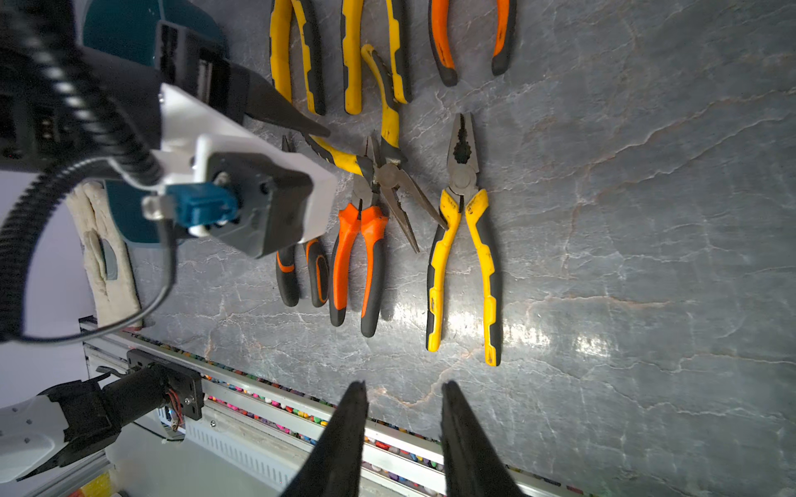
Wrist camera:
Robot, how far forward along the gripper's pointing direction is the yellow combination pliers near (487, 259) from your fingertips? ~115 mm
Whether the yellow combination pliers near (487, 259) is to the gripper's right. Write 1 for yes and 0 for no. 1
